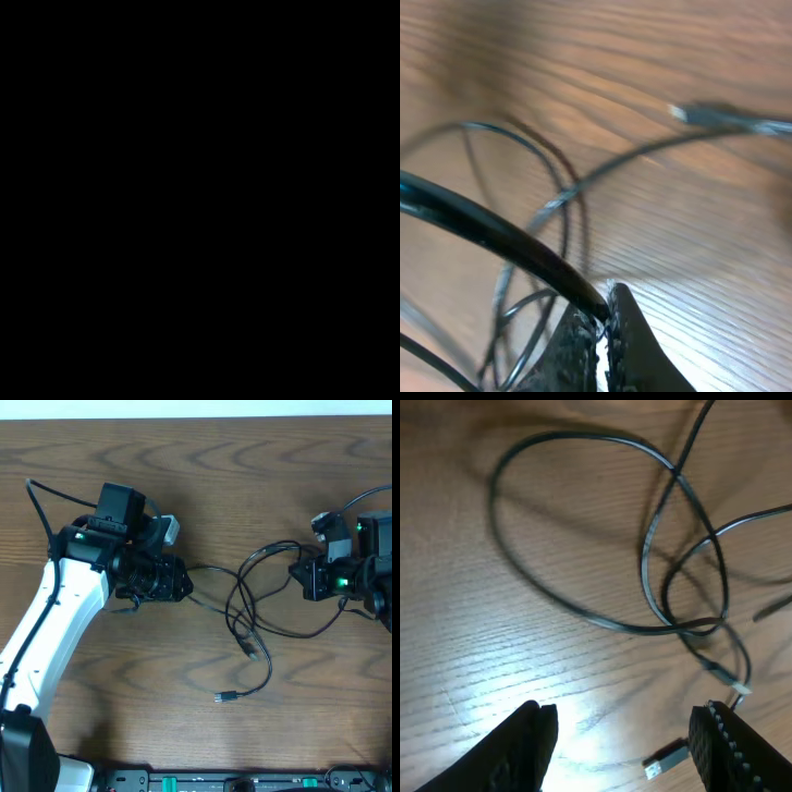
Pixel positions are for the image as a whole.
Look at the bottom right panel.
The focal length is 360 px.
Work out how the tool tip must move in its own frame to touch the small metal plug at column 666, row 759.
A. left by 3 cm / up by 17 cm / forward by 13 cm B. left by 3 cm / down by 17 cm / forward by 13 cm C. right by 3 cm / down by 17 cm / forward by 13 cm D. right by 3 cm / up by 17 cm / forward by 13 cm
C
